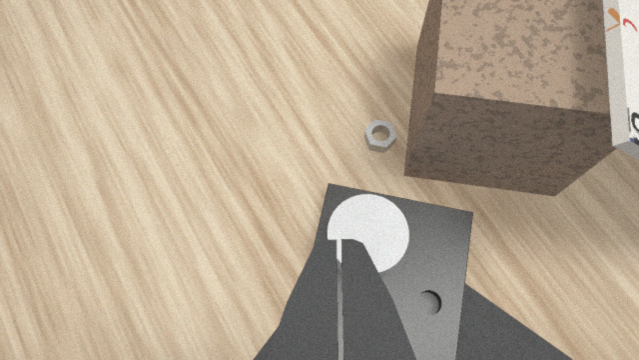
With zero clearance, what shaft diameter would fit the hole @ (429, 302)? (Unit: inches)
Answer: 0.5
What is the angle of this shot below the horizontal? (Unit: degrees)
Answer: 69
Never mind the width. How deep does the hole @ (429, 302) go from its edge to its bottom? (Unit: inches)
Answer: 0.3
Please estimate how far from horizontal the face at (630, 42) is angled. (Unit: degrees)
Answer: 31
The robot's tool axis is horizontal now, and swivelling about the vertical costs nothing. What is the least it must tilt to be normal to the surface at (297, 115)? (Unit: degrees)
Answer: 90
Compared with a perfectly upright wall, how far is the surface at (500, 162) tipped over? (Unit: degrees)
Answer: 0
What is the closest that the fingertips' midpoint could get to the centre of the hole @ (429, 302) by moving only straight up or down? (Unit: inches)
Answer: 1.8
